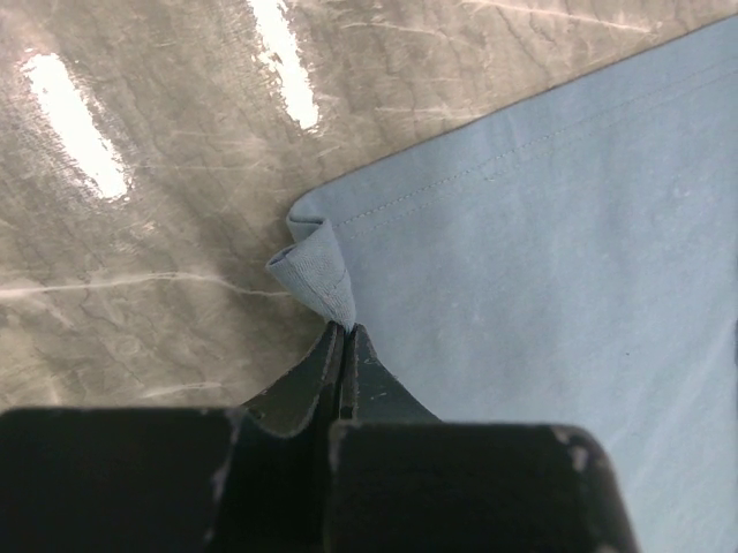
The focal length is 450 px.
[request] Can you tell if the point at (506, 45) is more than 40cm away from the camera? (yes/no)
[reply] No.
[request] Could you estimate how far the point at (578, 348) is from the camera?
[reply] About 22.2cm.
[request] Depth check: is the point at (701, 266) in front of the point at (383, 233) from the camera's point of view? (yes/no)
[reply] No.
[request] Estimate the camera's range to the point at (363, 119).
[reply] About 15.4cm.
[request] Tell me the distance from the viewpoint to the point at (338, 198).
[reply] About 15.9cm.
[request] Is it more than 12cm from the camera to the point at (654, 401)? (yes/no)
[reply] Yes.
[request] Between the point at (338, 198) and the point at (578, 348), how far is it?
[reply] About 14.5cm.
